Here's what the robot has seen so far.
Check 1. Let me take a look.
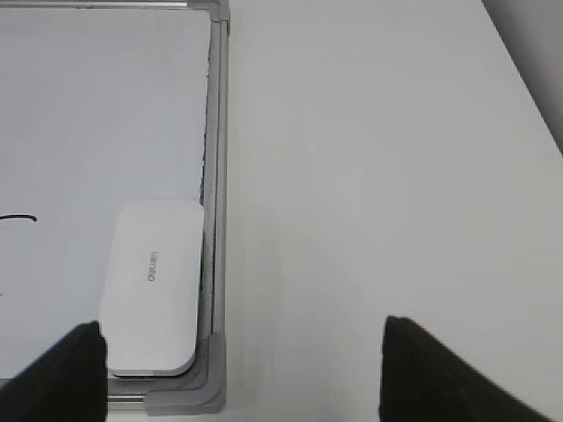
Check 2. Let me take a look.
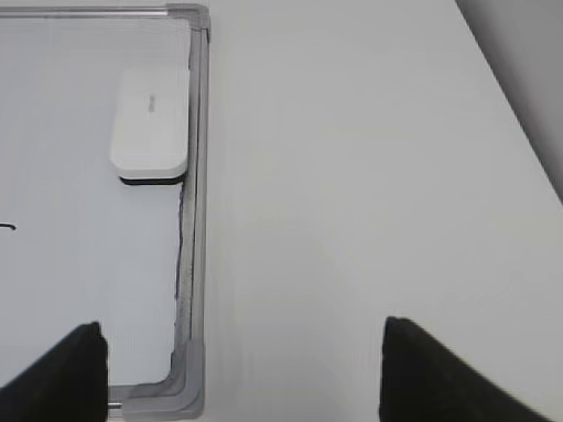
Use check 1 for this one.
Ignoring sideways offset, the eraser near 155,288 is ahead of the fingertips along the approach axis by 20.1 centimetres.
